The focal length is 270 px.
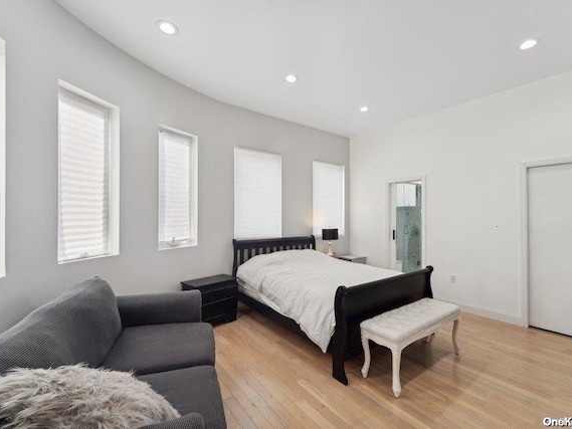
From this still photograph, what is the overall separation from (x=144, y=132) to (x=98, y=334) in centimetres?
213

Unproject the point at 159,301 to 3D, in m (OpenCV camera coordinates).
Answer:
(-1.02, 0.71, 2.21)

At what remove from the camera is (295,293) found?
9.04ft

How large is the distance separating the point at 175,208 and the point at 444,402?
10.8ft

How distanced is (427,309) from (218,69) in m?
3.26

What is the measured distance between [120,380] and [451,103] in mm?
4592

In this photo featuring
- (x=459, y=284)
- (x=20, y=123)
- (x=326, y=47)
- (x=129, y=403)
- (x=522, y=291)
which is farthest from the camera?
(x=459, y=284)

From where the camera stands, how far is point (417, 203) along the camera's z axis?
4906mm

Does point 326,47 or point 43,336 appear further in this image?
point 326,47

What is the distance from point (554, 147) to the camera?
9.69 feet

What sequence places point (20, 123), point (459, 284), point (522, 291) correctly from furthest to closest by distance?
point (459, 284)
point (522, 291)
point (20, 123)

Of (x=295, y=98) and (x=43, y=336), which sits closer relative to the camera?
(x=43, y=336)

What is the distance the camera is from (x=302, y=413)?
187 cm

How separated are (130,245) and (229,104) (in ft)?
7.59

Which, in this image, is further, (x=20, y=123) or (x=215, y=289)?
(x=215, y=289)

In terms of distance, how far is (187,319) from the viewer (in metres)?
2.25

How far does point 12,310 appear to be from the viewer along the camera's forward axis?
178cm

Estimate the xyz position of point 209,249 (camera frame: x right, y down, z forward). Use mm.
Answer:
(-1019, 473, 3653)

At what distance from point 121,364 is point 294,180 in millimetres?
3499

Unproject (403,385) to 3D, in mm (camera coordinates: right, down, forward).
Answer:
(957, 1385, 2136)

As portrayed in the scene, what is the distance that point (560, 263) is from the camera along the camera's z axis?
116 inches

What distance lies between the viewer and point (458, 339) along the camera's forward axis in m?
2.89

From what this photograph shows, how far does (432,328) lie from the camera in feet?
7.40
